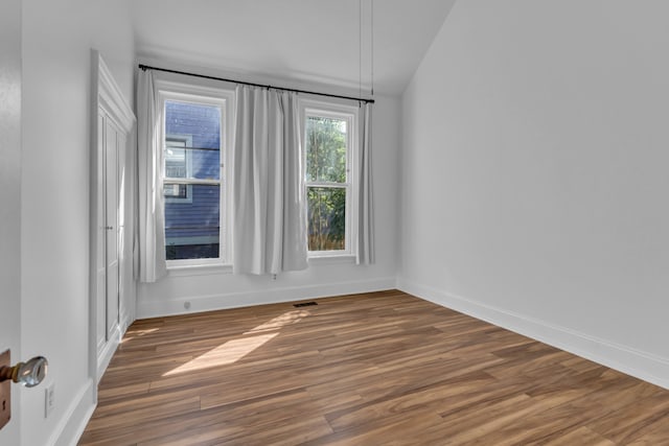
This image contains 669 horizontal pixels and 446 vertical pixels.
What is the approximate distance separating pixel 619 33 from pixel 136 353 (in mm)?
4286

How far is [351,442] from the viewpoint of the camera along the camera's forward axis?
1.75m

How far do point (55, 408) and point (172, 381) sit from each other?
0.81 m

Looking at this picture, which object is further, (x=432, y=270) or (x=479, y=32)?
(x=432, y=270)

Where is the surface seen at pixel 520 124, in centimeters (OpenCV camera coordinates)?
(169, -90, 329)

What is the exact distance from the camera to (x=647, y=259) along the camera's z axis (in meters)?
2.42

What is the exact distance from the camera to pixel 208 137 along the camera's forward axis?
4160 millimetres

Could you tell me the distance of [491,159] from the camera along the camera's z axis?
3.59 m

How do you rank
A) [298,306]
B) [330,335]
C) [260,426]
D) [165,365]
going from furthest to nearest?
1. [298,306]
2. [330,335]
3. [165,365]
4. [260,426]

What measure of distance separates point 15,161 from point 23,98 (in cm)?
91

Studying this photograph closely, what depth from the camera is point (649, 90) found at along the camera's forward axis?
7.85 ft

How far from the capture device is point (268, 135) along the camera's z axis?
13.7 feet

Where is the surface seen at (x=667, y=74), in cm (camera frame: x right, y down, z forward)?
(213, -95, 231)

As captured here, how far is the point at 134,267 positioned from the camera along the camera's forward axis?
360 cm

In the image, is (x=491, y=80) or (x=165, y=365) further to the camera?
(x=491, y=80)

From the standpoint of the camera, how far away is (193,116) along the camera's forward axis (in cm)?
409

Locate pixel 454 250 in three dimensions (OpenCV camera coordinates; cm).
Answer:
(136, 31, 411)

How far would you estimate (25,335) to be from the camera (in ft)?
4.35

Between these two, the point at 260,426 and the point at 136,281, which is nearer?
the point at 260,426

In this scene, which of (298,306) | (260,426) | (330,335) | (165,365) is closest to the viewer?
(260,426)

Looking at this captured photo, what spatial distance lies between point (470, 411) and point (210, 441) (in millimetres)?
1389

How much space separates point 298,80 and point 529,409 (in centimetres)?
396

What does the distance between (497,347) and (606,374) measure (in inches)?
28.6
